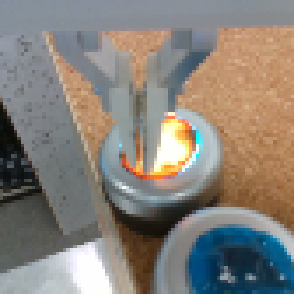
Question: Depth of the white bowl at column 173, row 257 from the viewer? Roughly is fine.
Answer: ~15 cm.

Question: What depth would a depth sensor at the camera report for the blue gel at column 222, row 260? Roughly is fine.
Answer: ~15 cm.

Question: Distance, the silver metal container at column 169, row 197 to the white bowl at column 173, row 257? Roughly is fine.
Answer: ~3 cm.

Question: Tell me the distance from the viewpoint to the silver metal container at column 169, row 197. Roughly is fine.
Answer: ~18 cm.

